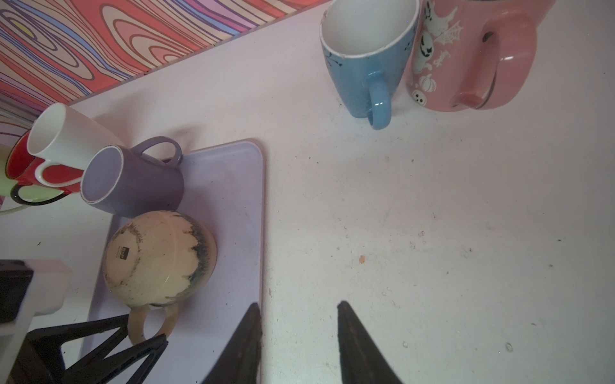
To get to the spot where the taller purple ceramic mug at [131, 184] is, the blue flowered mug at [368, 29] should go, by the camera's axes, 10.9 inches left, 5.9 inches down and 1.6 inches forward.
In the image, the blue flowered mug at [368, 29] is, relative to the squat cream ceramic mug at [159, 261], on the right.
